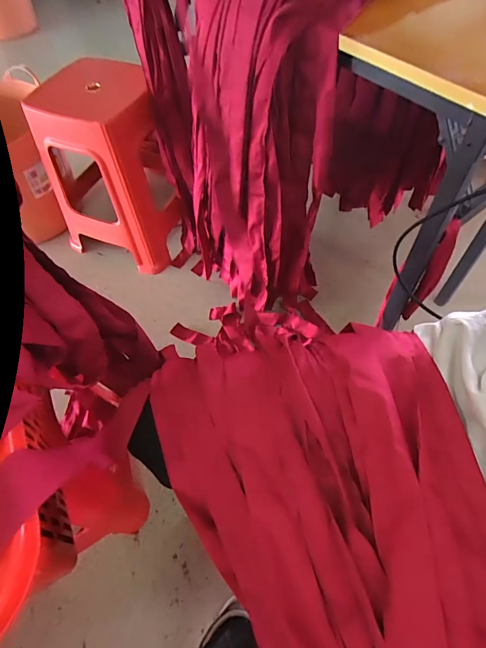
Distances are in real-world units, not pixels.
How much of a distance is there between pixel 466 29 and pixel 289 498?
87.2 centimetres

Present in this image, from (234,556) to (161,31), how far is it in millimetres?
988

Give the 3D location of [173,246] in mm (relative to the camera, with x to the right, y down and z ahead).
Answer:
(-237, -265, 1294)

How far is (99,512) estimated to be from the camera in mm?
708

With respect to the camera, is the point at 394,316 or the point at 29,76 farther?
the point at 29,76

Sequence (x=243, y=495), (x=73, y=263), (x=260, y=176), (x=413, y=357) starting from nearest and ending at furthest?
(x=243, y=495), (x=413, y=357), (x=260, y=176), (x=73, y=263)

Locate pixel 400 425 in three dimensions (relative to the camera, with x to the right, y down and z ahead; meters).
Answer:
(0.144, 0.093, 0.347)

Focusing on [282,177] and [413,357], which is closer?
[413,357]

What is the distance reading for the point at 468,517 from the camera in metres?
0.315

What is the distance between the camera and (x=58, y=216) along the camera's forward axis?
1231mm

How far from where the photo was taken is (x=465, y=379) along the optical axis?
37.0 centimetres

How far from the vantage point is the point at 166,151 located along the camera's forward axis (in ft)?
3.465

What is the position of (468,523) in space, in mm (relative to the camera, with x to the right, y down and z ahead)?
(184, 164, 311)

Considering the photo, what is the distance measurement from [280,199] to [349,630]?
743 millimetres

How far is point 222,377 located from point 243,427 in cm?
6.2

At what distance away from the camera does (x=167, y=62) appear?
2.809ft

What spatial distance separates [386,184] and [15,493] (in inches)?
43.59

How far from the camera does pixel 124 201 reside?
106.5cm

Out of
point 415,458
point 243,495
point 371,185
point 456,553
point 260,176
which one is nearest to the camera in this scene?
point 456,553

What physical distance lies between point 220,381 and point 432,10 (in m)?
0.757

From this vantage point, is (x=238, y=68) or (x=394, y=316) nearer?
(x=238, y=68)

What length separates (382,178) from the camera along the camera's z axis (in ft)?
3.470

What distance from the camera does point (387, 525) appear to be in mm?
313
